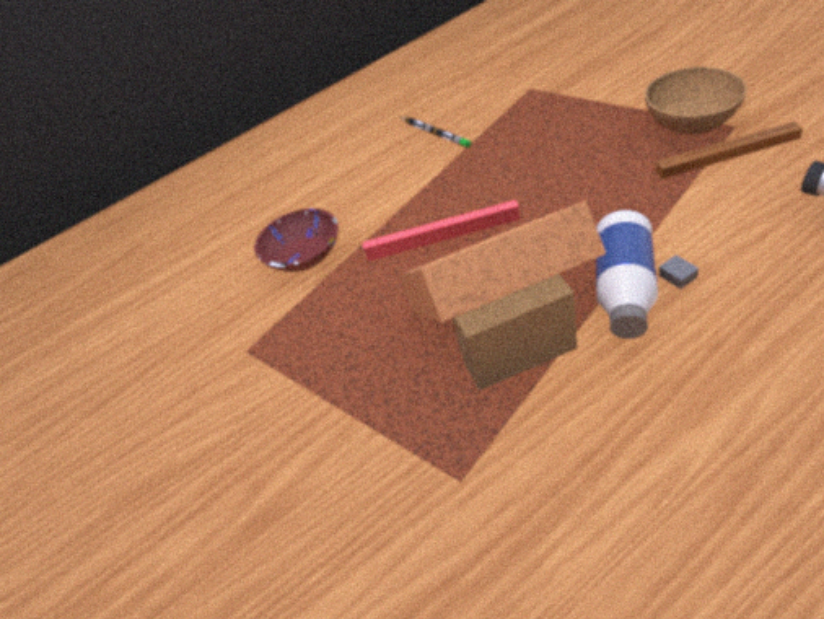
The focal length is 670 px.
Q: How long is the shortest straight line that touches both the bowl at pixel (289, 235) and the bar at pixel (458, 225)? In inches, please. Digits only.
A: 1.2
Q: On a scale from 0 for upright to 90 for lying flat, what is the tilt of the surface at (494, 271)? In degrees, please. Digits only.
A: 41
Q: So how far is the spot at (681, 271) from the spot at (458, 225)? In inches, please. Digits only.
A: 8.9
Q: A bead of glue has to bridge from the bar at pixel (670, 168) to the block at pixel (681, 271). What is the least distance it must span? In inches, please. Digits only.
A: 5.1
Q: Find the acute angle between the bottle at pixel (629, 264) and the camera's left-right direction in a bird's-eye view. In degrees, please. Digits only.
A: 80
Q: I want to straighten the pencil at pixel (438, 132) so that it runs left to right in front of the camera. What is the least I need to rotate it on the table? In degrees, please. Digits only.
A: 48
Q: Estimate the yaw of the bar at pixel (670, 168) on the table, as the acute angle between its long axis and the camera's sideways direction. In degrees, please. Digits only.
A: 11
